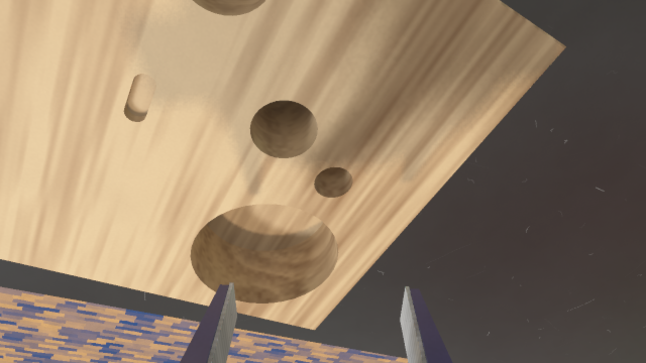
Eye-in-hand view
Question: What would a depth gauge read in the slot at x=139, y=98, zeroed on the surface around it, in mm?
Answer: 3 millimetres

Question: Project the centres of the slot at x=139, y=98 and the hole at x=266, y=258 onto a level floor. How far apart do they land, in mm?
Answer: 71 millimetres

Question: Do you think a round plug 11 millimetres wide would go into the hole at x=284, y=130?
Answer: yes

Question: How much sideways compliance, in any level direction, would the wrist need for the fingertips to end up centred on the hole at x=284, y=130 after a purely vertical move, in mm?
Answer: 31 millimetres

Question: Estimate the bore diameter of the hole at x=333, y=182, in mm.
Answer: 12 millimetres

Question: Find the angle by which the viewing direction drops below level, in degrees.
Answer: 51°

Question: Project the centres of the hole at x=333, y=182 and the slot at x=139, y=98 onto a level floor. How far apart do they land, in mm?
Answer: 60 millimetres

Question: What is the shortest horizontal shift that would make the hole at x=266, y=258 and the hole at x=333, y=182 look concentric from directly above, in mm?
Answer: 41 millimetres

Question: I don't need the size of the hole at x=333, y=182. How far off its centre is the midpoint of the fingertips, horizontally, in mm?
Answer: 13 millimetres

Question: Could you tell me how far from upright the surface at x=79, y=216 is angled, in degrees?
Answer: 90°

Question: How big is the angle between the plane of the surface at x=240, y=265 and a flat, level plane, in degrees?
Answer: 90°

